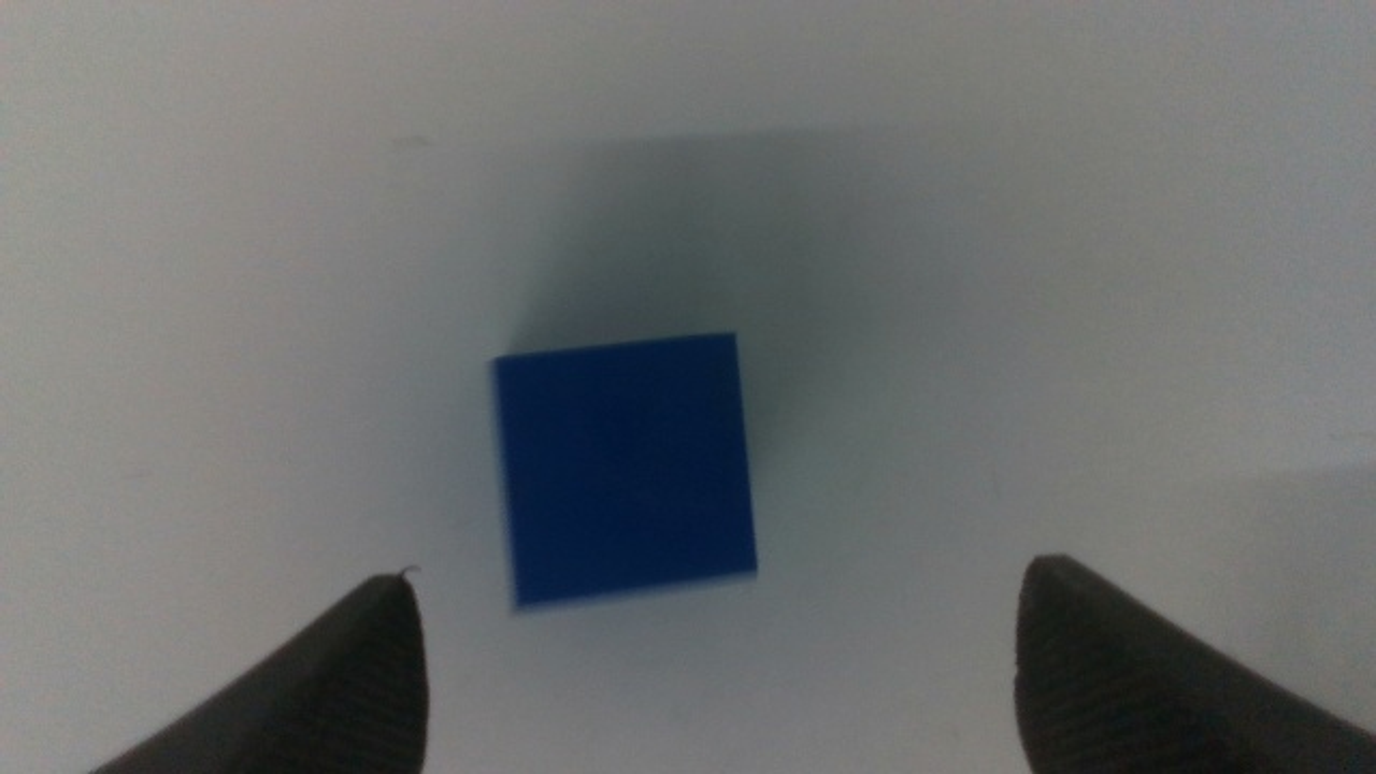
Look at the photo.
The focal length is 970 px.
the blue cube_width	5 centimeters.
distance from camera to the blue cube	20 centimeters.
